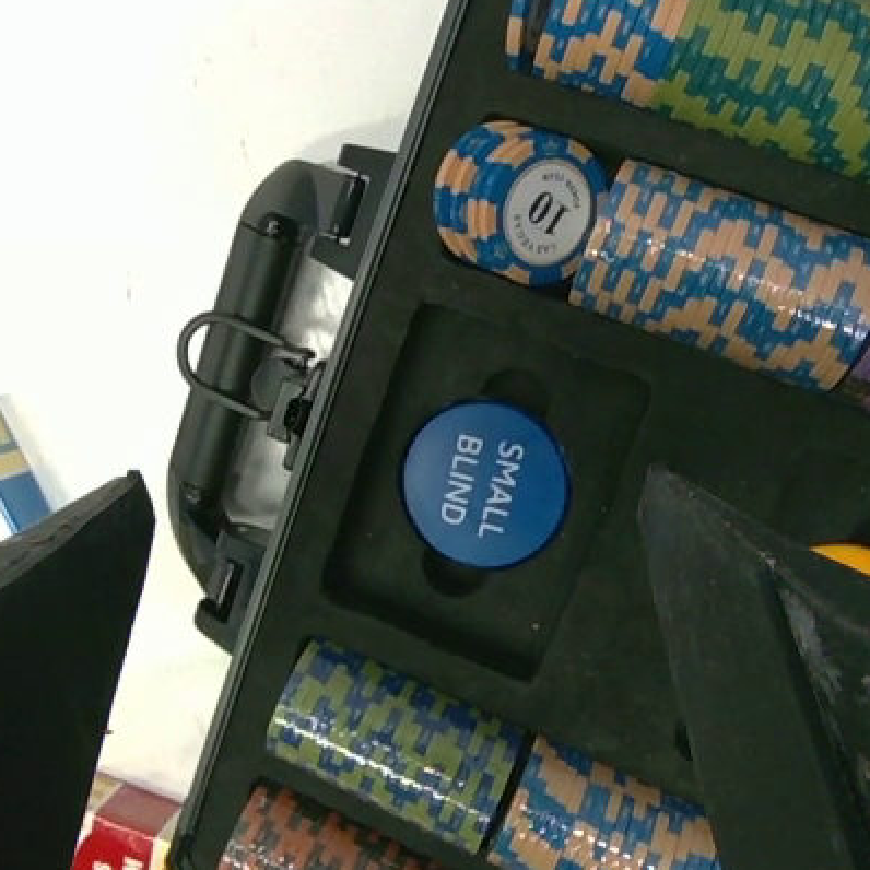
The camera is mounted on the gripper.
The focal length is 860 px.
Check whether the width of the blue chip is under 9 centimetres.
yes

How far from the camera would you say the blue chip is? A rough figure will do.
Estimated at 25 centimetres.

